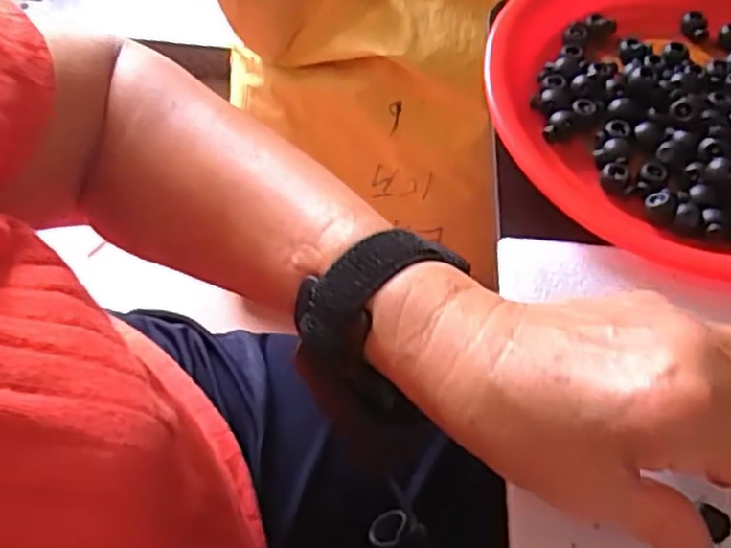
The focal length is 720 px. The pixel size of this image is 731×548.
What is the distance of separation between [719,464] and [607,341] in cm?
4.8

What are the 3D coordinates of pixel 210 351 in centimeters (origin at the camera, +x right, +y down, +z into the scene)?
(-10.4, 5.1, 49.8)

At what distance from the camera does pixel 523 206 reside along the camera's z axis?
347mm

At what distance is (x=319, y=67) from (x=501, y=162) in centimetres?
60.7

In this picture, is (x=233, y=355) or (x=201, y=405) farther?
(x=233, y=355)

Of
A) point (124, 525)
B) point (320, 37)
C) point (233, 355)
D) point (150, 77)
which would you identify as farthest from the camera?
point (320, 37)

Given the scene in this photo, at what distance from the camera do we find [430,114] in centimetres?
86.3

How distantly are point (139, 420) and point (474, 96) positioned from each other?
66.9 centimetres

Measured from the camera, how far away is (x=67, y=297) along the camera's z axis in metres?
0.252

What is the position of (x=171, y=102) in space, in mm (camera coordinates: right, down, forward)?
(-87, -77, 323)

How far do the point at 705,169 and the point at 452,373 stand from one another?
0.642ft

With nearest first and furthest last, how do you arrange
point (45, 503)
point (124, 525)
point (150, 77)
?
1. point (45, 503)
2. point (124, 525)
3. point (150, 77)

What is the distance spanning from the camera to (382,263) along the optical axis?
26.5 cm

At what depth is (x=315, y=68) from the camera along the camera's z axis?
91.4 centimetres

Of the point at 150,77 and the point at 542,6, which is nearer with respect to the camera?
the point at 150,77

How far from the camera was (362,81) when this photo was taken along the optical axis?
0.878 m

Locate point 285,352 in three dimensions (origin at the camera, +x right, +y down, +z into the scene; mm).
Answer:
(-55, 53, 506)

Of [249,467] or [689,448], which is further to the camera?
[249,467]

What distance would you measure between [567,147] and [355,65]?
21.69 inches

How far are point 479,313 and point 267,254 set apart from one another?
0.090 meters

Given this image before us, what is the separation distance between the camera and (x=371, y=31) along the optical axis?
0.850m

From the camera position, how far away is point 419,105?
2.820 ft

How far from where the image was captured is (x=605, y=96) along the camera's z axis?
1.247ft
